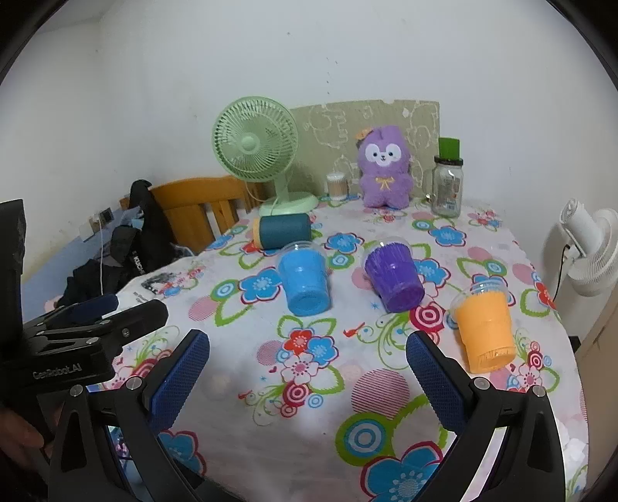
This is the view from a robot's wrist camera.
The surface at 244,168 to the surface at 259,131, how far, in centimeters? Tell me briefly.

The surface at 244,168 and the surface at 259,131 are 10.1 centimetres apart.

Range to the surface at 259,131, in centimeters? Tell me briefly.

Measured from the camera, the surface at 259,131 is 45.9 centimetres away.

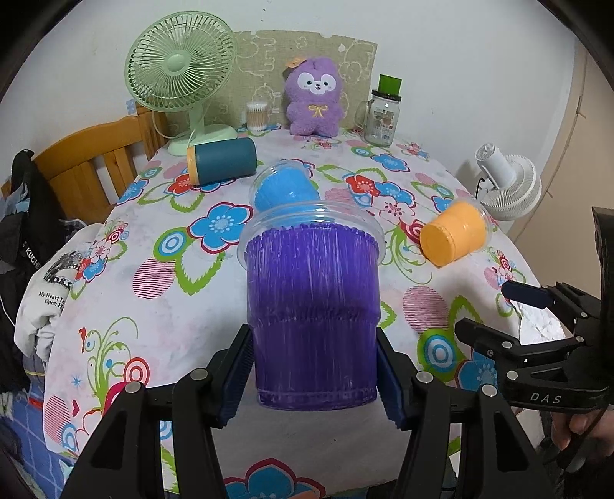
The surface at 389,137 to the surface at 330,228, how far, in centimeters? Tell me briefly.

The surface at 389,137 and the surface at 330,228 are 52.4 centimetres apart.

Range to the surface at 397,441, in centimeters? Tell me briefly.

Measured from the camera, the surface at 397,441 is 13.6 centimetres away.

